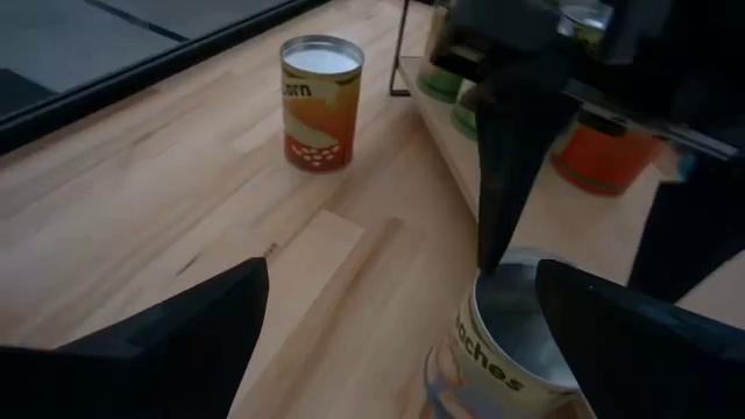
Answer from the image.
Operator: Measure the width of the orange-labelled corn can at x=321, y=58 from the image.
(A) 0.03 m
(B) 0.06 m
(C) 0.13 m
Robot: B
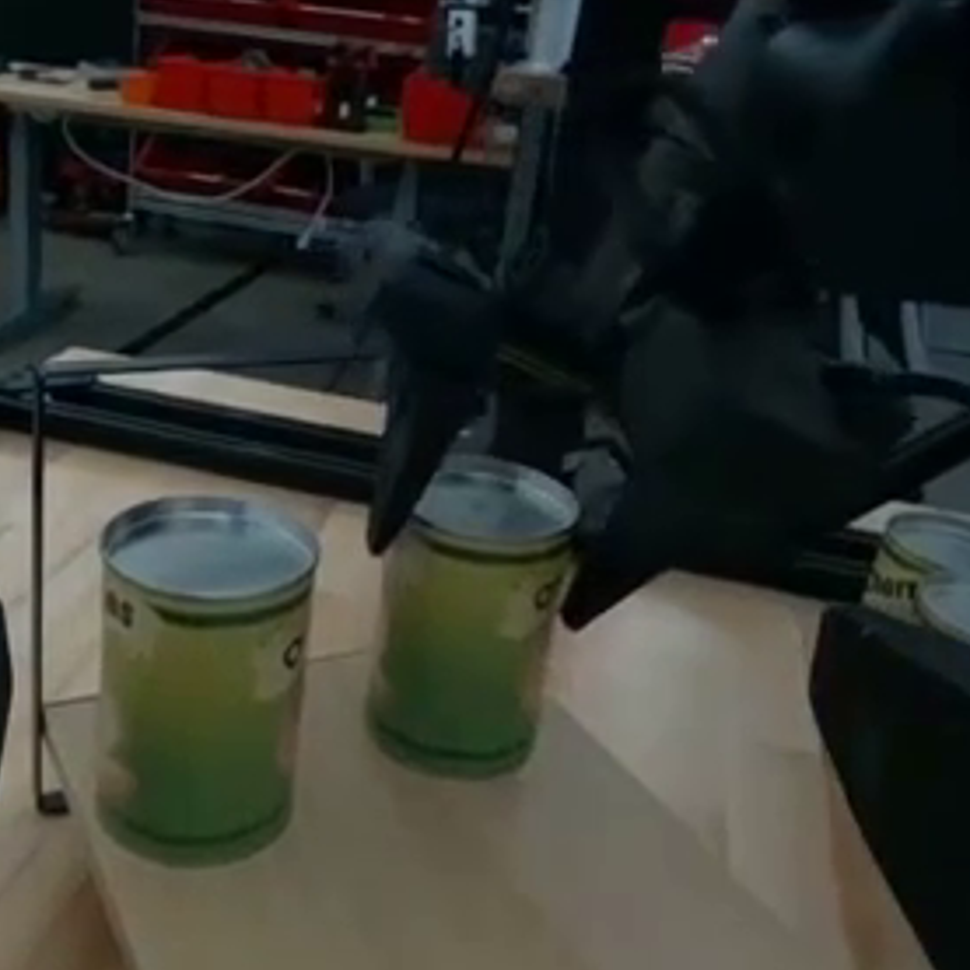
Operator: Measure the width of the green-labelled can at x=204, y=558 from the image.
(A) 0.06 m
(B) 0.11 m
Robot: A
